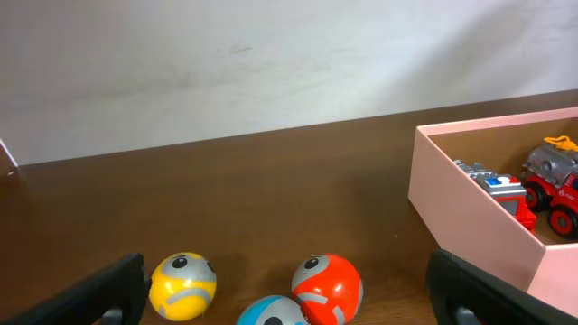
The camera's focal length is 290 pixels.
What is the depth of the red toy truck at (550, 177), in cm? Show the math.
Physical size ≈ 9.7 cm
Endpoints: (550, 138), (550, 227)
Size in pixels = 227 − 138 = 89 px
Distance from the camera = focal length × physical size / size in pixels = 290 × 9.7 / 89 = 31.6 cm
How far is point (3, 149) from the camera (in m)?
0.596
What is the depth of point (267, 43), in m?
0.550
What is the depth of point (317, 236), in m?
0.345
